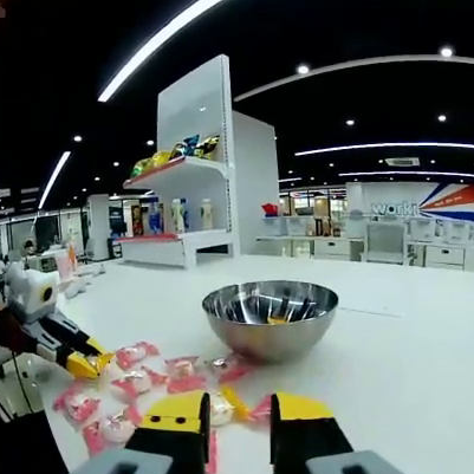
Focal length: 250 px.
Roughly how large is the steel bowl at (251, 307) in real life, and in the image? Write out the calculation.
Actual size ≈ 15.6 cm
Opposite edges: (208, 321), (331, 321)
Apparent size = 331 − 208 = 123 px
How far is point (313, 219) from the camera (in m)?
2.587
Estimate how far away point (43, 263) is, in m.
4.649
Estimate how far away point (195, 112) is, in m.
1.354
